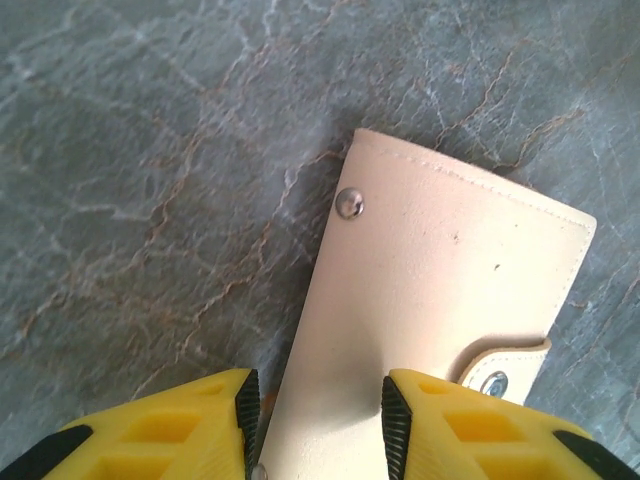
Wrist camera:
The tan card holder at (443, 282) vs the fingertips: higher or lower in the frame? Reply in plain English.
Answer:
In the frame, the tan card holder at (443, 282) appears higher than the fingertips.
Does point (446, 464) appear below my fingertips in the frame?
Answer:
Yes.
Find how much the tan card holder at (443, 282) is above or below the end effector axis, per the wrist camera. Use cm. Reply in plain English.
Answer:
Seen from the wrist camera, the tan card holder at (443, 282) sits off the gripper axis vertically, at 2.4 centimeters up.
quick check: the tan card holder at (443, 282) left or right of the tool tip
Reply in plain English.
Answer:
For alignment with the tan card holder at (443, 282), the direction of travel is right.
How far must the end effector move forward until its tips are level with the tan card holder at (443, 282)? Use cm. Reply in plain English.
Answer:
The forward distance from the fingertips along the gripper's pointing direction to the tan card holder at (443, 282) is 0.8 centimeters.
